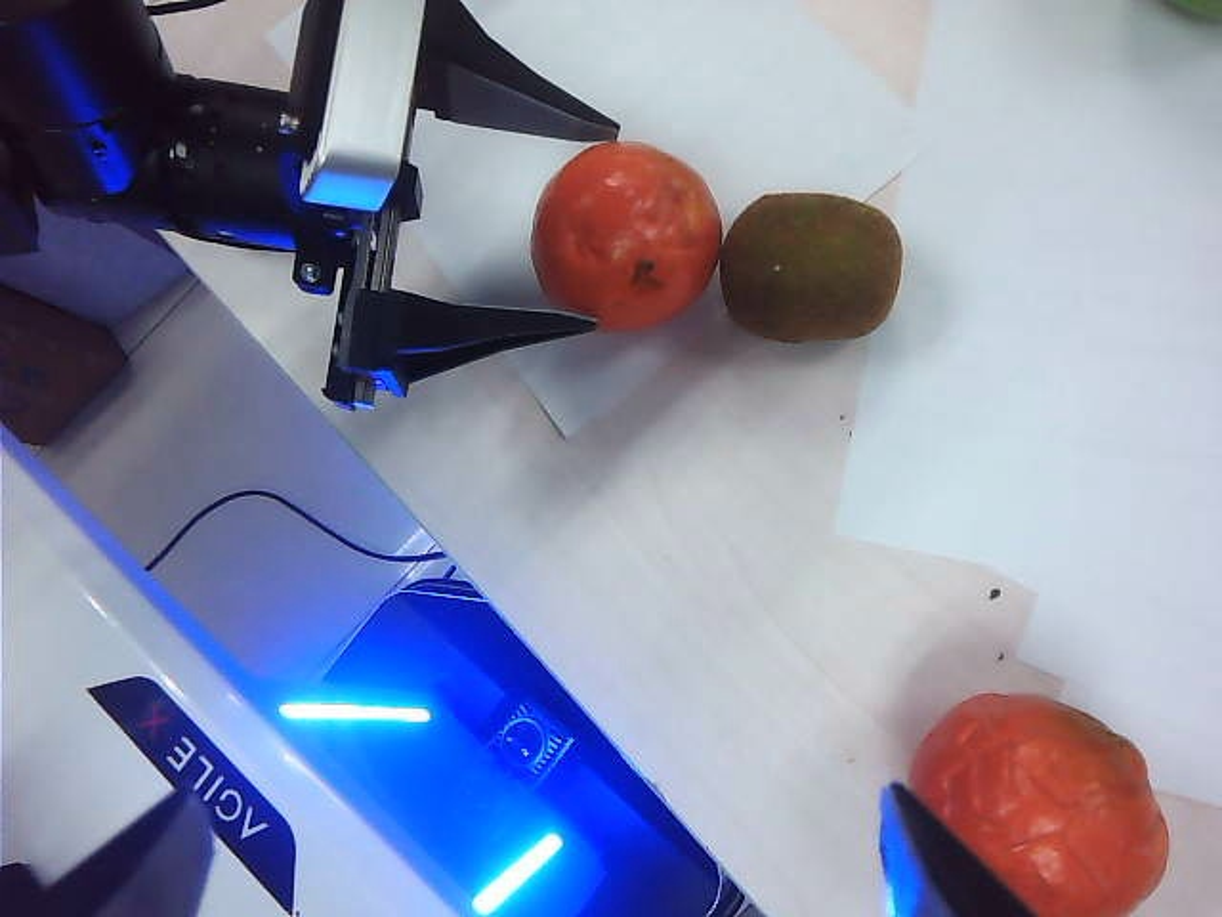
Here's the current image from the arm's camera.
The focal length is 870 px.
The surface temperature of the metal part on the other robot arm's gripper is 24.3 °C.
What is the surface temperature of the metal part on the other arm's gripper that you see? 24.3 °C
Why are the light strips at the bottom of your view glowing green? The light strips are actually glowing blue, not green.
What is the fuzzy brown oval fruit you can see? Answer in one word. Kiwi
From where this photo was taken, how far away is the kiwi near (812, 264)? The depth is 33.4 centimeters.
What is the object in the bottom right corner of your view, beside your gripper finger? A wrinkled orange-red fruit
